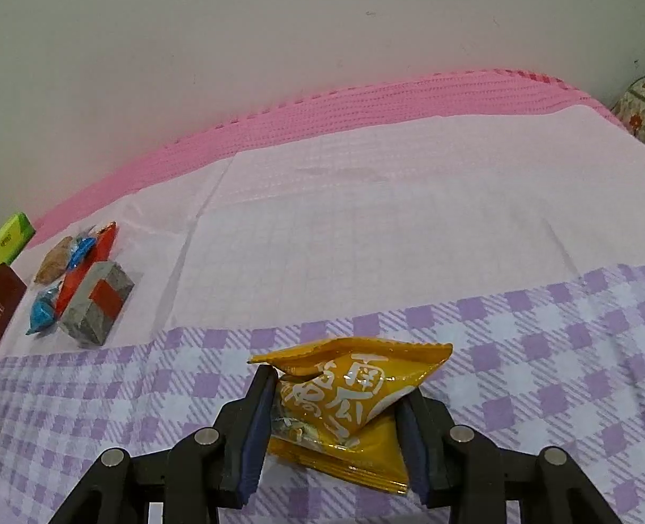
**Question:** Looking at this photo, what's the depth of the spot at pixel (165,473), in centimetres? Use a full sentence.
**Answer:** The camera is separated from the spot at pixel (165,473) by 5.7 centimetres.

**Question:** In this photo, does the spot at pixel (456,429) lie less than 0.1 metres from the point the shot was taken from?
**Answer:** yes

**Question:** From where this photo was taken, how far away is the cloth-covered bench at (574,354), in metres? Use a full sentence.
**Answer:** From the lens, the cloth-covered bench at (574,354) is about 0.107 metres away.

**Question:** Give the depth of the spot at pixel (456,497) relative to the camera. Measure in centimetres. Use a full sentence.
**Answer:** Looking through the camera, the spot at pixel (456,497) is about 5.5 centimetres away.

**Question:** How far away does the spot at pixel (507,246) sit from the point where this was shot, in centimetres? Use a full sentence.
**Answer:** The spot at pixel (507,246) is at a depth of 16.2 centimetres.

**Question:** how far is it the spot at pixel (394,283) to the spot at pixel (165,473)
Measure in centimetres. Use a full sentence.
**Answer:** The vector from the spot at pixel (394,283) to the spot at pixel (165,473) has a length of 13.3 centimetres.

